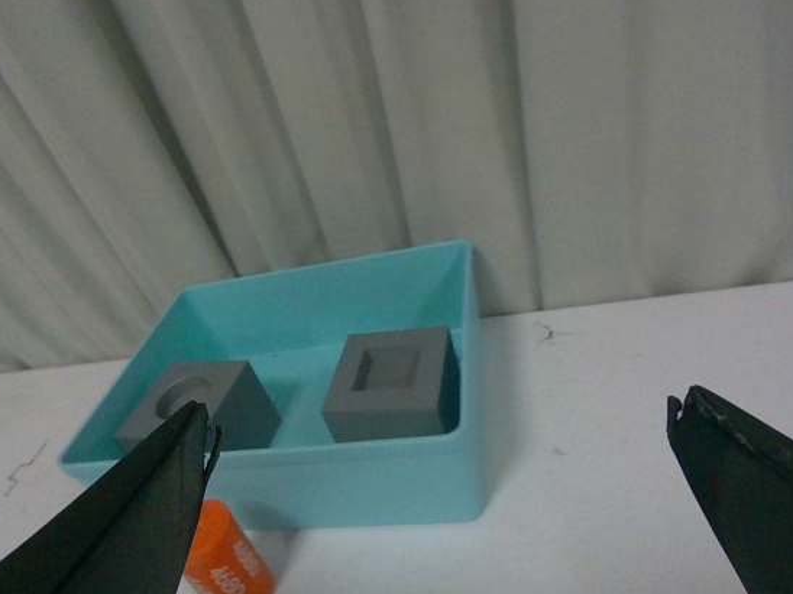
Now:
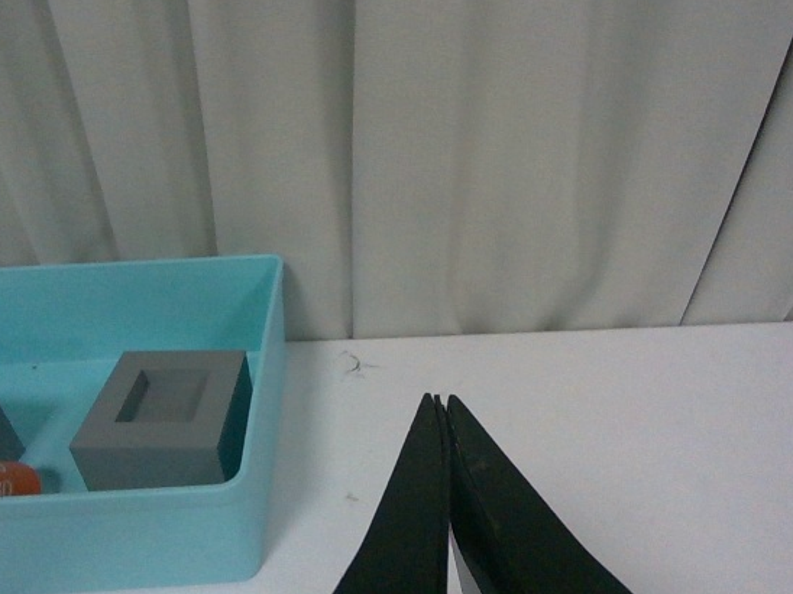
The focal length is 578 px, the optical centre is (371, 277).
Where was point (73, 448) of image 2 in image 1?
[323, 412]
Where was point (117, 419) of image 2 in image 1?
[353, 389]
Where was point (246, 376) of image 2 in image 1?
[452, 349]
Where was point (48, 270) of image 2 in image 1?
[279, 275]
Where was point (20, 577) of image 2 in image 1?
[298, 511]
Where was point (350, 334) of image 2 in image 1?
[540, 306]
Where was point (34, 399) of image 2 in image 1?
[280, 380]
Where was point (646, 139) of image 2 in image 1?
out of view
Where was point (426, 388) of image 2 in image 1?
[621, 350]
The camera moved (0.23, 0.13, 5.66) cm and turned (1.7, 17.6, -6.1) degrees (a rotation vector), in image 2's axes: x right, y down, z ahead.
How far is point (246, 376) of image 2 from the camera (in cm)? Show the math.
In image 1: (452, 349)
Lens distortion: small
Without the rotation = (452, 349) rotated by (-1.7, -17.6, 6.1) degrees = (264, 366)
Shift in x = 264 - 246 = 18 px
Pixels from centre = 264 - 371 = -107 px
Depth = (focal length × move right - pixels from centre × move ahead) / shift = (578 × 0.23 - (-107) × 5.66) / 18 = (132.94 - (-605.62)) / 18 = 738.56 / 18 = 41.0 cm
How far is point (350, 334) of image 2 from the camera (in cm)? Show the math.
In image 1: (540, 306)
Lens distortion: small
Without the rotation = (540, 306) rotated by (-1.7, -17.6, 6.1) degrees = (354, 330)
Shift in x = 354 - 350 = 4 px, too small to triangulate
Depth by eye ≈ 55.5 cm
